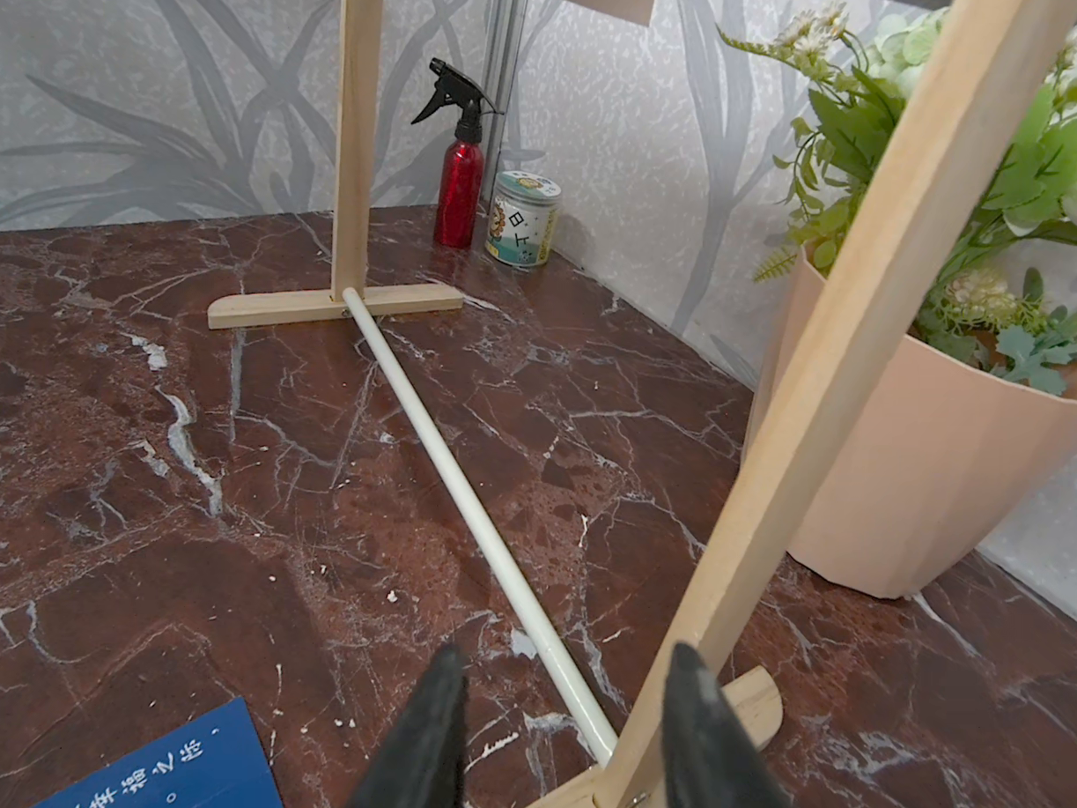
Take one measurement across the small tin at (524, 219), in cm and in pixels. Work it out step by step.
Real span ≈ 7.8 cm
Edges: (490, 213), (555, 225)
Span in pixels = √((555 - 490)² + (225 - 213)²) = 66 px
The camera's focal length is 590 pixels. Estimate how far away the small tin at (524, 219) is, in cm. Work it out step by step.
Distance = focal length × real span / span in pixels = 590 × 7.8 / 66 = 69.7 cm
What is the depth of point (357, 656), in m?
0.300
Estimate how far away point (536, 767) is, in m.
0.279
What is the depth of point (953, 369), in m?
0.314
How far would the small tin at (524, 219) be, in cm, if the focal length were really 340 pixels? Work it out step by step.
Distance = focal length × real span / span in pixels = 340 × 7.8 / 66 = 40.2 cm
